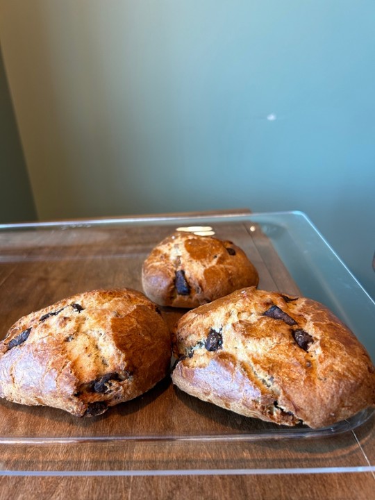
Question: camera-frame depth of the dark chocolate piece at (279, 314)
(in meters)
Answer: 0.287

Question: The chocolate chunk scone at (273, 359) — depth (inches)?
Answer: 10.5

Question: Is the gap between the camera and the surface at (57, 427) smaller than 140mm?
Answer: no

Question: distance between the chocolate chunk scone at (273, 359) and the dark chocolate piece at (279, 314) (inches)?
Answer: 1.1

